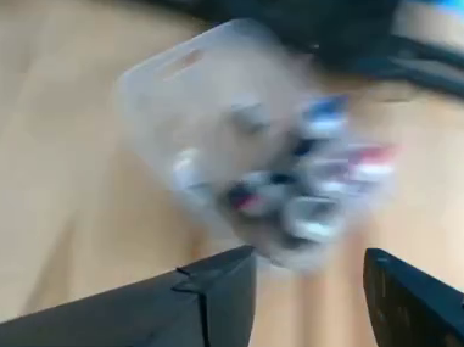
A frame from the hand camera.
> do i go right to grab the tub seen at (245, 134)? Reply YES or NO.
NO
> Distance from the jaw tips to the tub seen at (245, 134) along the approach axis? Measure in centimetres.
28.9 centimetres
